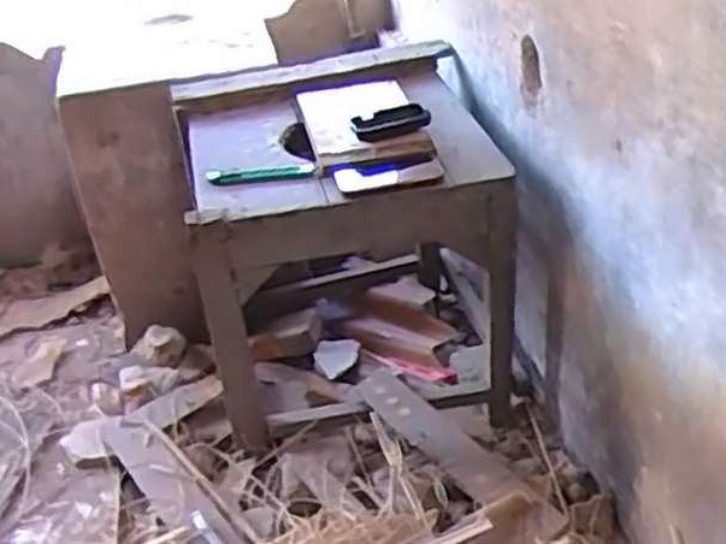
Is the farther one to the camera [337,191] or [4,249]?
[4,249]

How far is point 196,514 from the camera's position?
1173 millimetres

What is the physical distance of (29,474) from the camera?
136.9 centimetres

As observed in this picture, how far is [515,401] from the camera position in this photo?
4.394 ft

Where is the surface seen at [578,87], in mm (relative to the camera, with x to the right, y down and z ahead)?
(240, -206, 958)

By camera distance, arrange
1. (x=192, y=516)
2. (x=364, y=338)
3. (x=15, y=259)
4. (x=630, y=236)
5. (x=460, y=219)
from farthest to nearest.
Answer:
(x=15, y=259) > (x=364, y=338) > (x=192, y=516) > (x=460, y=219) > (x=630, y=236)

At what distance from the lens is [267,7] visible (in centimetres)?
193.7

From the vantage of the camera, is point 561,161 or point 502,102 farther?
point 502,102

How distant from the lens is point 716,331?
31.95 inches

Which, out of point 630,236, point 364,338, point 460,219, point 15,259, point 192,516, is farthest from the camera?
point 15,259

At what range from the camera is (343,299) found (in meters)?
1.614

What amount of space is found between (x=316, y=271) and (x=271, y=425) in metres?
0.385

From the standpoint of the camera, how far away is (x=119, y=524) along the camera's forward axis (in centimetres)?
122.2

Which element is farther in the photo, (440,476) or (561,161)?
(440,476)

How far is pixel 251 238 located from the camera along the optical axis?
1.121 metres

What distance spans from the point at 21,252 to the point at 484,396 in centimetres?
122.5

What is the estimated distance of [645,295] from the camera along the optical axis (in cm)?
93.0

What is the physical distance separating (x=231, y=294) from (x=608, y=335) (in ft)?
1.709

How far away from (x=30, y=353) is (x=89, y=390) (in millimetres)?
218

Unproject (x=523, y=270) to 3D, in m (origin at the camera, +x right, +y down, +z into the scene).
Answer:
(0.232, -0.003, 1.248)

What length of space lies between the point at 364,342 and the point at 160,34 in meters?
0.761

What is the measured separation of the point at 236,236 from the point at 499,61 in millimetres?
441

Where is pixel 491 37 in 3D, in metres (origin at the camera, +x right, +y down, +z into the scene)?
(0.180, -0.327, 1.204)
